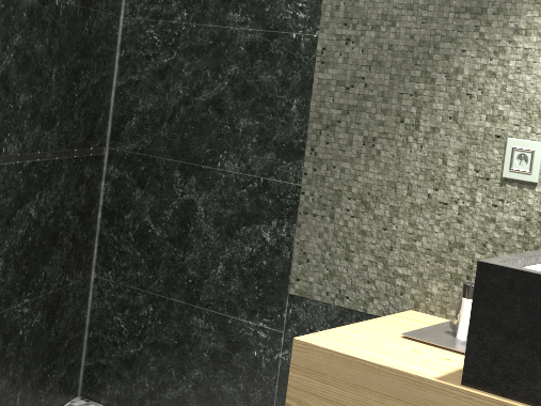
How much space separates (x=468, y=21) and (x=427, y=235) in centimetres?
73

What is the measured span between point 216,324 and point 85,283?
691 mm

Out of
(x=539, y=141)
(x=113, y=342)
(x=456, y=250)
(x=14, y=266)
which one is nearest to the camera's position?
(x=539, y=141)

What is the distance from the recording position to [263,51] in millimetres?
3554

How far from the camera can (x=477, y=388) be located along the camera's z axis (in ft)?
7.63

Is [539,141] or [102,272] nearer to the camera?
[539,141]

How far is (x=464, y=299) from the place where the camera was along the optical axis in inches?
110

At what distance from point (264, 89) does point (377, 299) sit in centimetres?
91

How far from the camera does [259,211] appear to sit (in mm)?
3578

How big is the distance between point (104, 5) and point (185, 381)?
153 centimetres

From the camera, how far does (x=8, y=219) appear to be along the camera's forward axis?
339cm

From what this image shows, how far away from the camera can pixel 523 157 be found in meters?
2.88

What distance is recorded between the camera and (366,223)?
327 centimetres

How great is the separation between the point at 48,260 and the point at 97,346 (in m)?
0.58

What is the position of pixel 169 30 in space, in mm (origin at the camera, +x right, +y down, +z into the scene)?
(-402, -699, 3864)

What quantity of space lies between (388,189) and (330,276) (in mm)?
399

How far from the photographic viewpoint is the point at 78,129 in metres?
3.81

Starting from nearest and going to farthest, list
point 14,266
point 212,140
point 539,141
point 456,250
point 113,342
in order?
point 539,141 → point 456,250 → point 14,266 → point 212,140 → point 113,342

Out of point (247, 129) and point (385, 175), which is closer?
point (385, 175)

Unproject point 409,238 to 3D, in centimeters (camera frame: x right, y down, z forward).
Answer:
(47, 12, 316)

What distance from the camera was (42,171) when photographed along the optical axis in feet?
11.7

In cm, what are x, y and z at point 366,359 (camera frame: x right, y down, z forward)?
(26, 42, 251)

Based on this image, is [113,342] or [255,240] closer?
[255,240]
